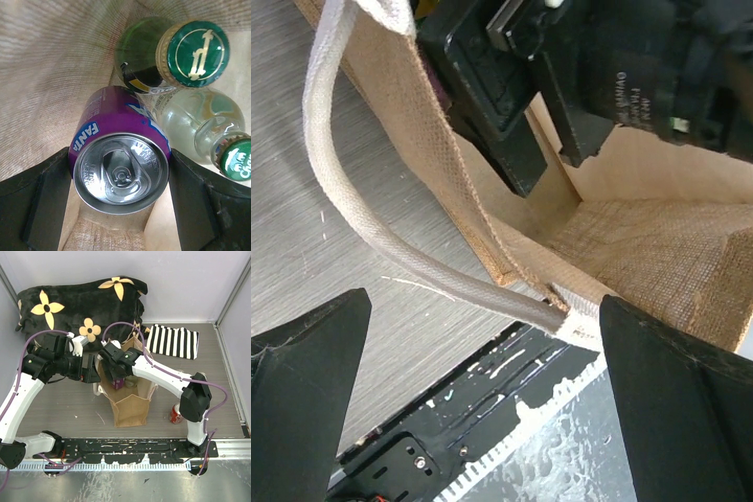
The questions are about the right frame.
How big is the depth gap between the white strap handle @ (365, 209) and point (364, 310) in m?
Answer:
0.112
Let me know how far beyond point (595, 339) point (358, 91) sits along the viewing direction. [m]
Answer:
0.156
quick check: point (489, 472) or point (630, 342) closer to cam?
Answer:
point (630, 342)
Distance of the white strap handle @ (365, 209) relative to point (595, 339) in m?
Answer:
0.161
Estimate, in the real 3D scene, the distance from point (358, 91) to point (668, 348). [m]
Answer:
0.331
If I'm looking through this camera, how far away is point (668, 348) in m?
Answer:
0.095
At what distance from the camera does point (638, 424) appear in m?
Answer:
0.113
